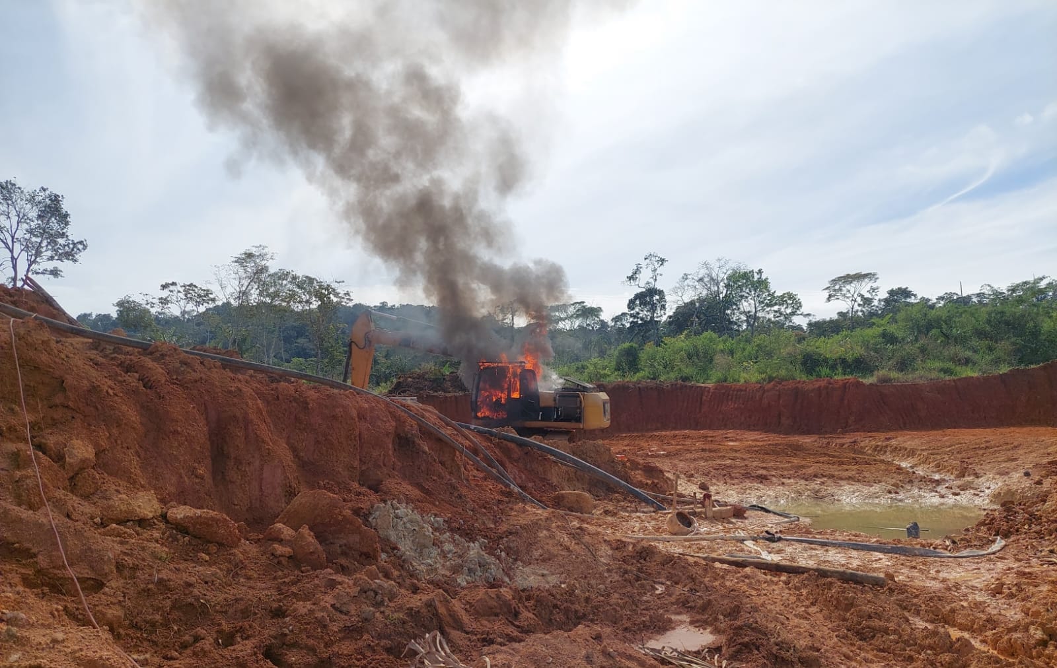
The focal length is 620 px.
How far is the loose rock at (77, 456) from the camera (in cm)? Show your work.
Edges: (72, 439), (72, 477)
Real size ~ 27.1 cm
Size in the image = 477 - 439 = 38 px
Distance = focal length * real size / size in the image = 620 * 27.1 / 38 = 442.2 cm
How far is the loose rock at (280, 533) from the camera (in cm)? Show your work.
Edges: (266, 530), (296, 535)
Real size ~ 24.7 cm
Size in the image = sqrt((296 - 266)**2 + (535 - 530)**2) = 30 px
Distance = focal length * real size / size in the image = 620 * 24.7 / 30 = 510.5 cm
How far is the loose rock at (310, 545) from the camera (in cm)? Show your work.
Edges: (299, 528), (324, 568)
Real size ~ 37.7 cm
Size in the image = sqrt((324 - 299)**2 + (568 - 528)**2) = 47 px
Distance = focal length * real size / size in the image = 620 * 37.7 / 47 = 497.3 cm
